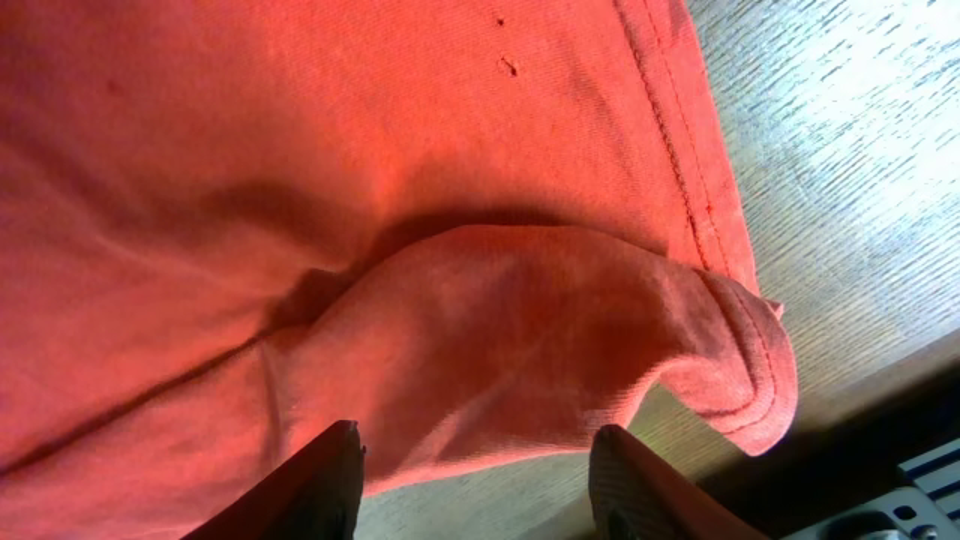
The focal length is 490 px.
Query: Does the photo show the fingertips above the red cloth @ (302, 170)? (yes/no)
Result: No.
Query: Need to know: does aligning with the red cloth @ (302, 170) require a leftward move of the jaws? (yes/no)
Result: yes
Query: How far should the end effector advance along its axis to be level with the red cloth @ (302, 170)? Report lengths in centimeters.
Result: About 7.1 cm.
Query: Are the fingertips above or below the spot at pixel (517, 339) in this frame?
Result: Below.
